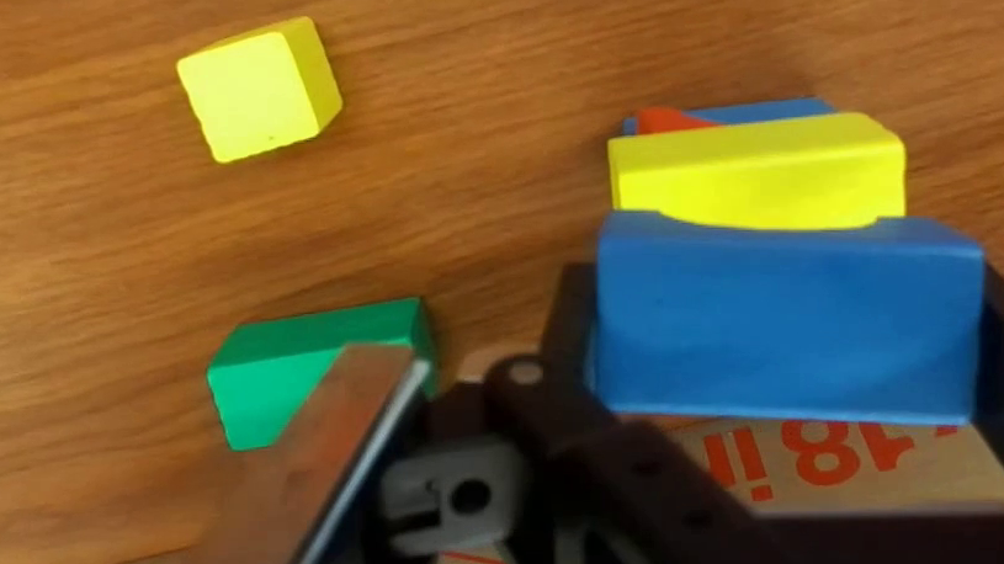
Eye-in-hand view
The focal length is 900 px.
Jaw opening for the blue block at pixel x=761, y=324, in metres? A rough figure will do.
0.03 metres

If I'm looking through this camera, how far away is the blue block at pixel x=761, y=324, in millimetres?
146 millimetres

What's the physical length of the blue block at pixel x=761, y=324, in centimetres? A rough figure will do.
6 centimetres

